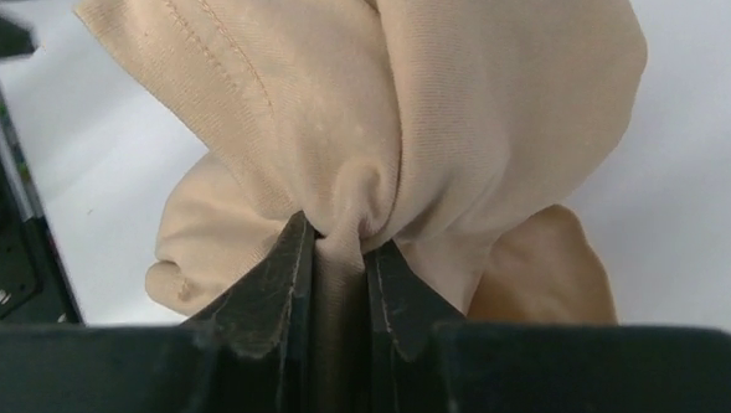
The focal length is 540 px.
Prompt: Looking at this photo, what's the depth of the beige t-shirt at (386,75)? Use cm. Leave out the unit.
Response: 11.9

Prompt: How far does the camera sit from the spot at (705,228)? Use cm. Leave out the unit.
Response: 33.5

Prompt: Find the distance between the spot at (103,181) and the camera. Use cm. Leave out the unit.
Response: 47.6

